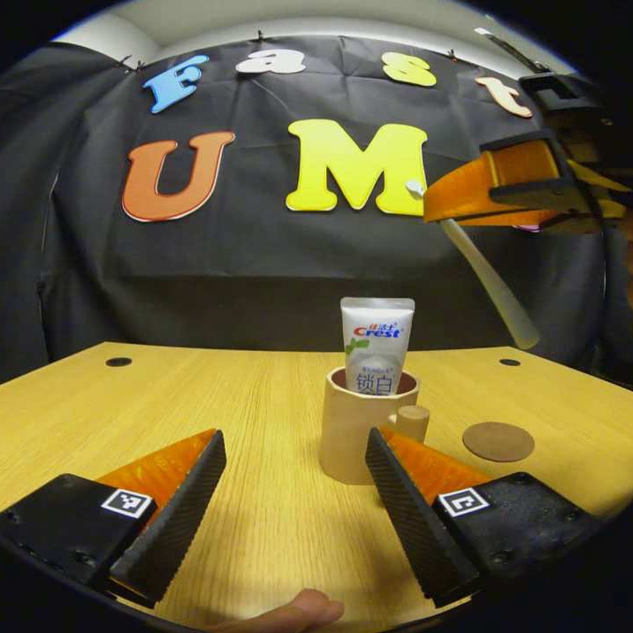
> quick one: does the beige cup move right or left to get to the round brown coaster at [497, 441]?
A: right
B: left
A
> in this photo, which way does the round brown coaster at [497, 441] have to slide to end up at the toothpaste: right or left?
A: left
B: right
A
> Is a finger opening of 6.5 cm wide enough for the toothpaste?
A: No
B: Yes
B
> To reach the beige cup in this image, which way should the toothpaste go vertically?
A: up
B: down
B
